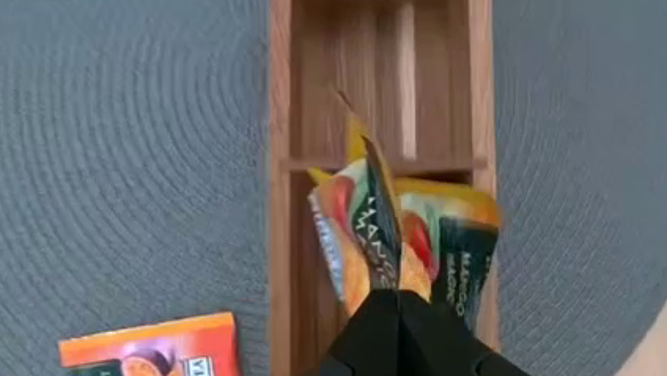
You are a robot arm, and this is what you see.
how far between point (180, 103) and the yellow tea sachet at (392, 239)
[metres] approx 0.154 metres
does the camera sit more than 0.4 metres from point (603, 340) no
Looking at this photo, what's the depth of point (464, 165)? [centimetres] That's 17.6 centimetres.
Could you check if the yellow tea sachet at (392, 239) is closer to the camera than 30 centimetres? yes
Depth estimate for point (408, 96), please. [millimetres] The depth is 221 millimetres.
